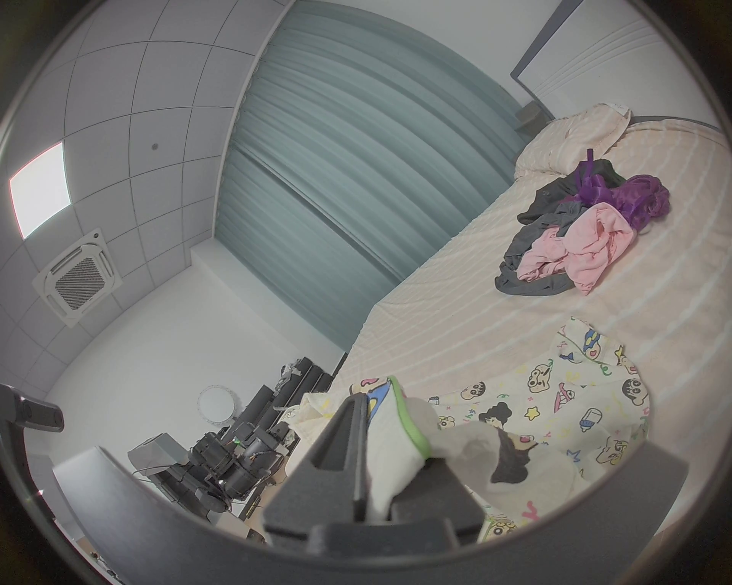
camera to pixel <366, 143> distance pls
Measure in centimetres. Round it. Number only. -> 134
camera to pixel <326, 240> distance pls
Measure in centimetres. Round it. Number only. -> 198
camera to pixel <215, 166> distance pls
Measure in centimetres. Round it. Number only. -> 180
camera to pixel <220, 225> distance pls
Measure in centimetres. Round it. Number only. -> 250
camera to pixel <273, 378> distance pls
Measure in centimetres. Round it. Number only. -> 248
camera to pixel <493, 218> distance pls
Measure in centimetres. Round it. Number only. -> 87
